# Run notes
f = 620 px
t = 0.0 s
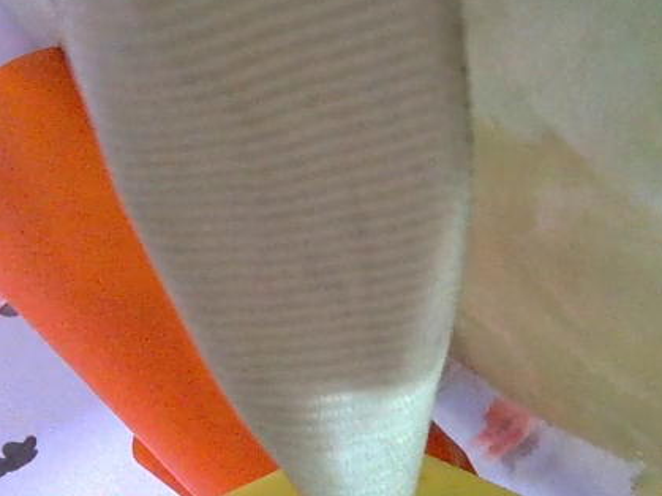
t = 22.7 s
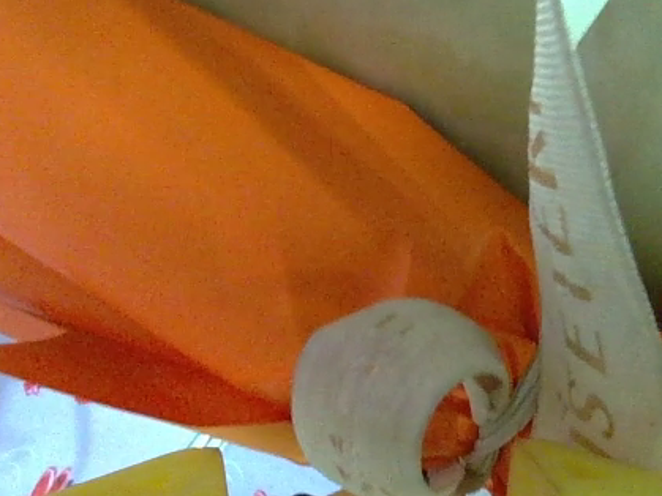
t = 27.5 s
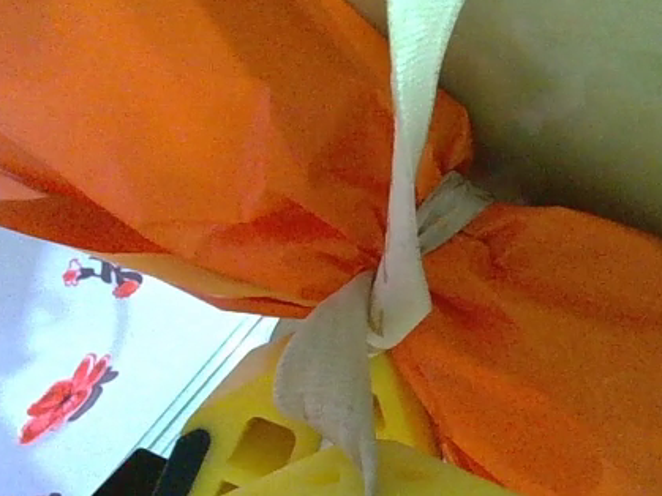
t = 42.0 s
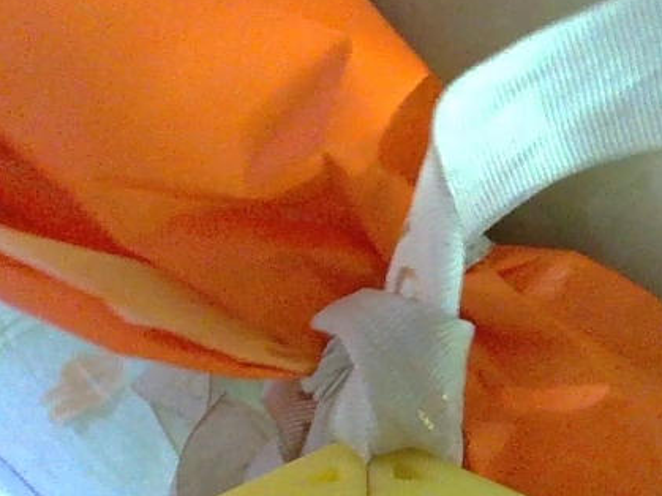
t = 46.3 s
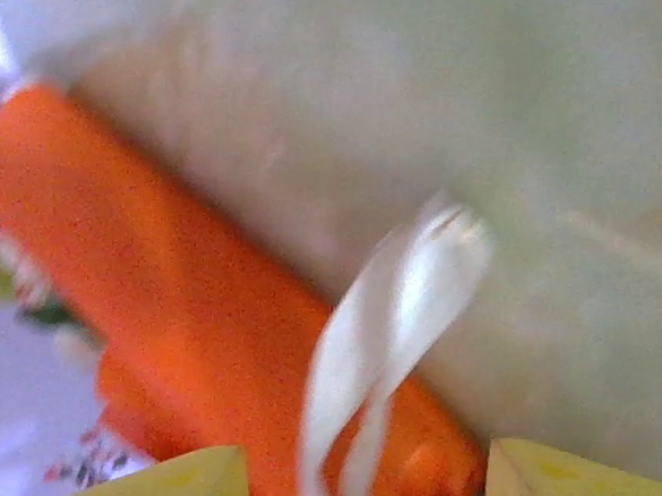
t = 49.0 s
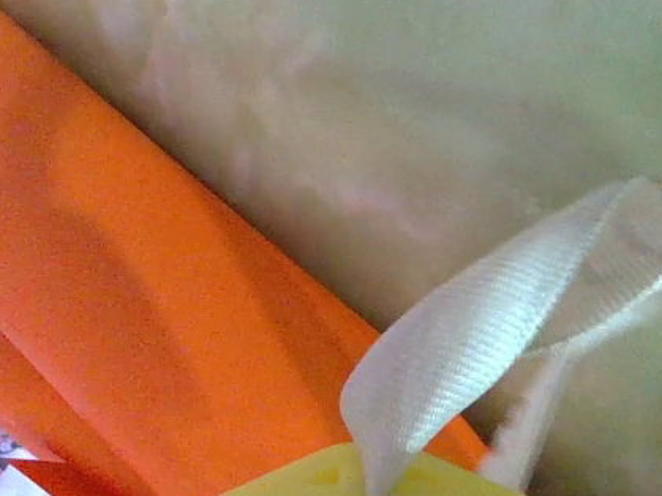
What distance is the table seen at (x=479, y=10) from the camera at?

3.9 inches.

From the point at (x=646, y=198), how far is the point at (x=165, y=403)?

Around 4.3 inches.

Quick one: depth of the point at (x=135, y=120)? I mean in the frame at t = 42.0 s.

The point at (x=135, y=120) sits about 4.2 inches away.

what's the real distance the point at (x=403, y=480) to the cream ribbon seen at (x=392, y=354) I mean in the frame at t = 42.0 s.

Somewhere around 0.7 inches.

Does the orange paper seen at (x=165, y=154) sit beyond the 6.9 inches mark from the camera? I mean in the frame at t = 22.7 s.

nope

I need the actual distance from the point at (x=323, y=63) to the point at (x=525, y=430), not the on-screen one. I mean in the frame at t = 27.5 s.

~2.9 inches

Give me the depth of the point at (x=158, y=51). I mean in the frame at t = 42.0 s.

Its depth is about 4.1 inches.

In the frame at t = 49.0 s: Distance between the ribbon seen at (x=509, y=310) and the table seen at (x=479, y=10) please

Approximately 1.9 inches.

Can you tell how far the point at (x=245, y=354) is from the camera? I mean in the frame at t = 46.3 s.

8.5 inches or so.

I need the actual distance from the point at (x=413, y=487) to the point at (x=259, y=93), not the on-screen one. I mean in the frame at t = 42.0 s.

Just about 2.6 inches.

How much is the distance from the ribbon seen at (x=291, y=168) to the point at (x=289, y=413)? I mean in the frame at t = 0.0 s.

Roughly 1.0 inches.

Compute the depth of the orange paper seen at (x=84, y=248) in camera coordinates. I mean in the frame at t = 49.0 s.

Estimated at 6.1 inches.

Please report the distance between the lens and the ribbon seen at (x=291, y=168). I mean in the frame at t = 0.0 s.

2.2 inches from the camera.

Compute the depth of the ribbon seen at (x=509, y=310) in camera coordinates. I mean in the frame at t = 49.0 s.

I'd estimate 3.5 inches.

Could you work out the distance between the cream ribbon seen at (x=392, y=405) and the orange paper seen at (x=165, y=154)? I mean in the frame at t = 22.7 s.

They're about 2.4 inches apart.

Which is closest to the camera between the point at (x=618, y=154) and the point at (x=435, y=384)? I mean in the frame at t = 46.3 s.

That would be the point at (x=618, y=154).

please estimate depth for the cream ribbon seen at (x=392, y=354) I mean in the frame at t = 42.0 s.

3.5 inches.

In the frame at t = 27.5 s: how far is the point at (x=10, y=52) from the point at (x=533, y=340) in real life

That's roughly 4.3 inches.

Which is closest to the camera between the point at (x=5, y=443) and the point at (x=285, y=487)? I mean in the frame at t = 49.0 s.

The point at (x=285, y=487) is nearer.

